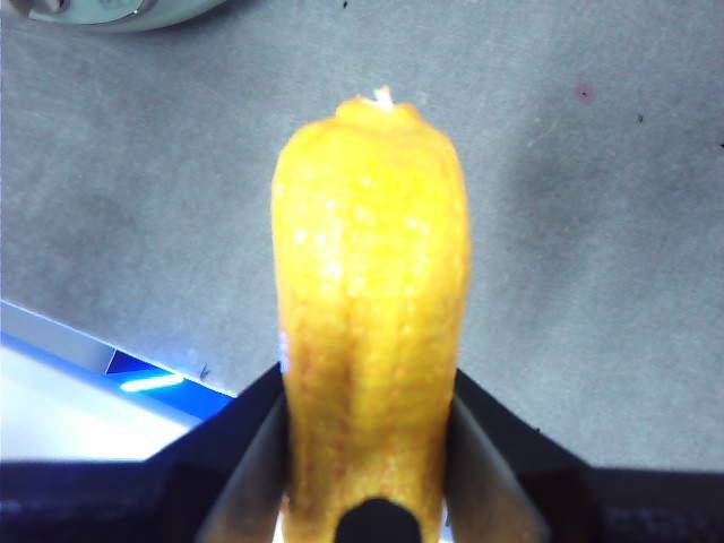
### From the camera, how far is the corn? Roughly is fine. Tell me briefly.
Measured from the camera, the corn is 87 mm away.

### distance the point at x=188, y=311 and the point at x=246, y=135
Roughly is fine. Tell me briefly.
Going straight from the point at x=188, y=311 to the point at x=246, y=135 covers 118 mm.

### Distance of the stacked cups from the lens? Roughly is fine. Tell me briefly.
I can't spot any stacked cups.

